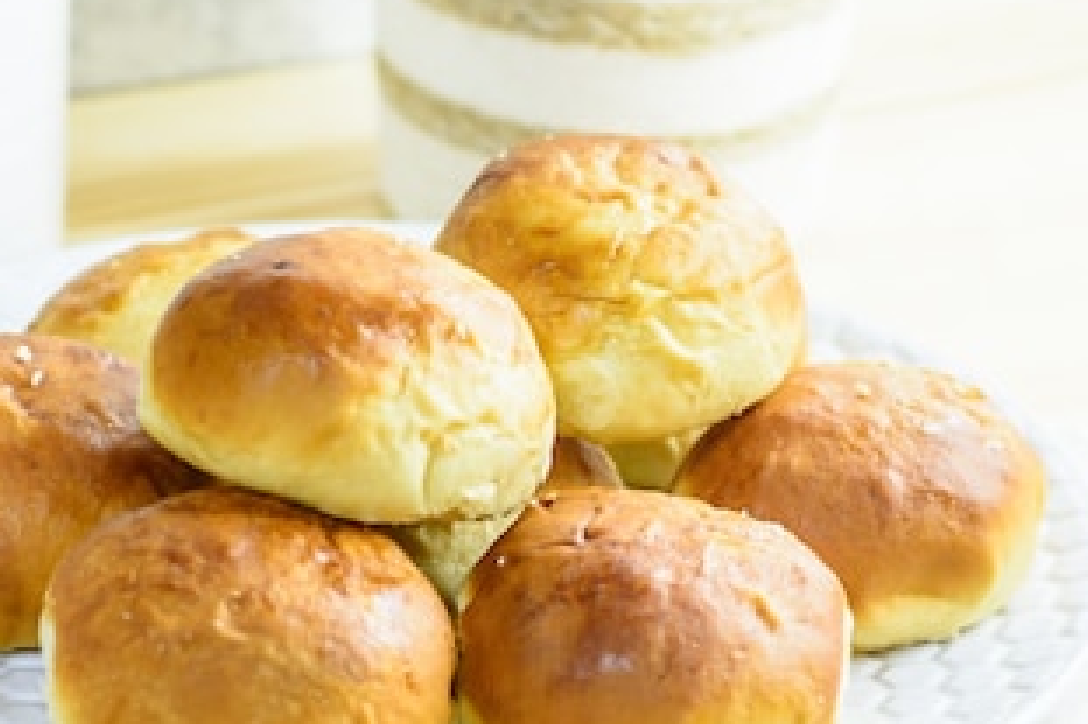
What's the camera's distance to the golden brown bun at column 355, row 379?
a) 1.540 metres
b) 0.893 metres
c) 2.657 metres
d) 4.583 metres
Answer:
b
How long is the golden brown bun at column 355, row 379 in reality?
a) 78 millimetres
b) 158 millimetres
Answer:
a
